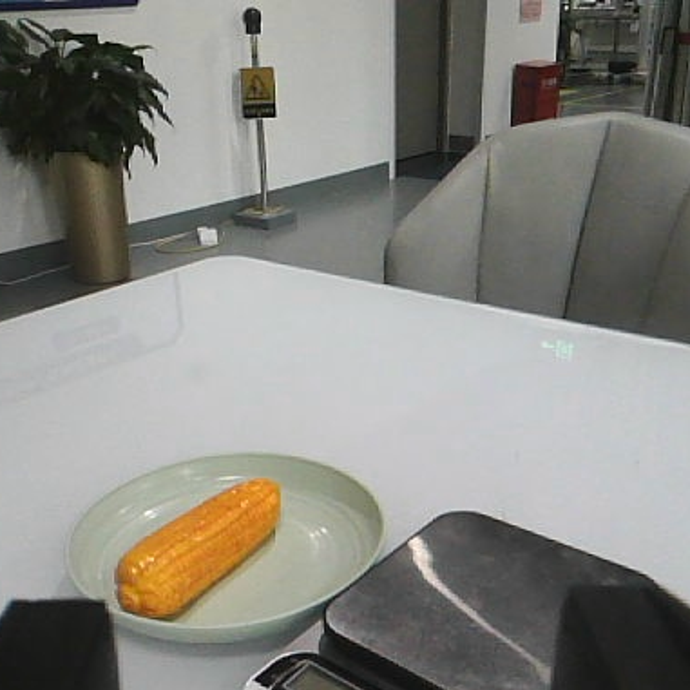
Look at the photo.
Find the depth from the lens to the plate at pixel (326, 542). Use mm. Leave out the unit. 574
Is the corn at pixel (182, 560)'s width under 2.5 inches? yes
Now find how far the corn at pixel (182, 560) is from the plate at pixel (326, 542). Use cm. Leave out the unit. 10.8
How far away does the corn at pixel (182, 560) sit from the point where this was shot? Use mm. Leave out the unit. 506
